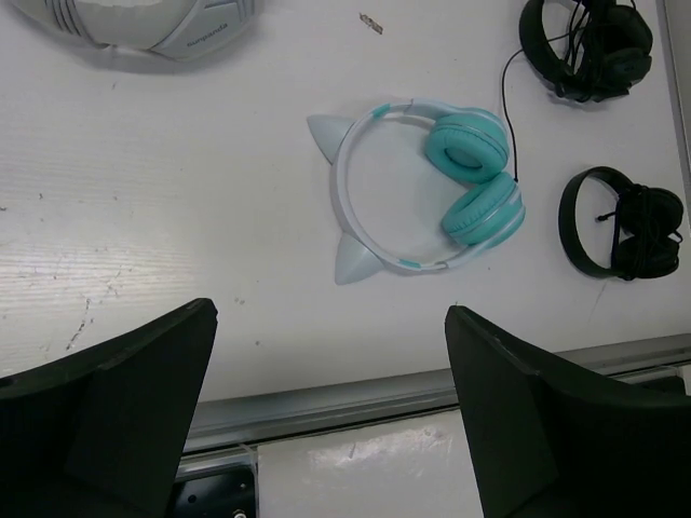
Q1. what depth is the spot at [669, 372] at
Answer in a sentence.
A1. Judging by eye, the spot at [669, 372] is 0.590 metres from the camera.

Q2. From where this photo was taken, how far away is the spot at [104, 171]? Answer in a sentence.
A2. Relative to the camera, the spot at [104, 171] sits at a depth of 0.345 metres.

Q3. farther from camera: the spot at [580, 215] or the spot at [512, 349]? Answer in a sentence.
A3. Ranking the spot at [580, 215] and the spot at [512, 349] by depth, the farther comes out as the spot at [580, 215].

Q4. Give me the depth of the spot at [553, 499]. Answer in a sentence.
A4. Measured from the camera, the spot at [553, 499] is 0.076 metres away.

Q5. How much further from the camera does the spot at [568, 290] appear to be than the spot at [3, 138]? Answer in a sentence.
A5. The camera's distance to the spot at [568, 290] is greater than its distance to the spot at [3, 138] by 0.220 metres.

